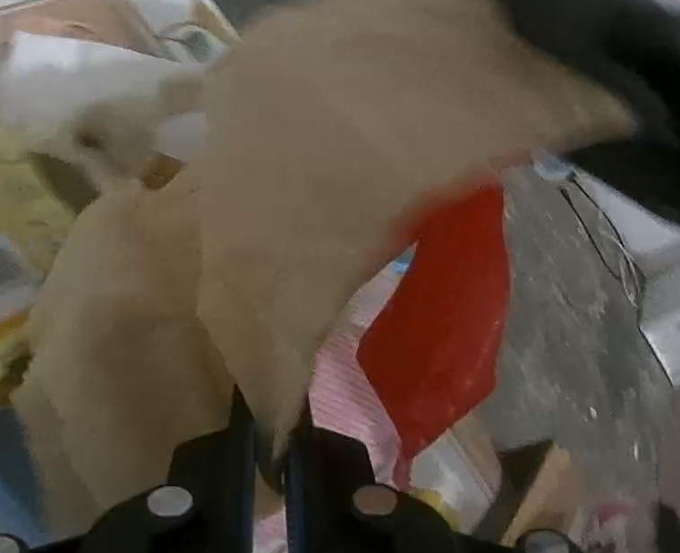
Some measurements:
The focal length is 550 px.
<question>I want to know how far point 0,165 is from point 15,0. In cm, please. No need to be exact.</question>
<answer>17</answer>
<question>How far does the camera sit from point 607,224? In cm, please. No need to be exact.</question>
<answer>169</answer>
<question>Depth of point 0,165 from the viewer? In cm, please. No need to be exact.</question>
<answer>13</answer>
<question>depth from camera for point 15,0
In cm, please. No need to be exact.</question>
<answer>23</answer>
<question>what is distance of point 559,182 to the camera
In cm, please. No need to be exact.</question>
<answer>159</answer>
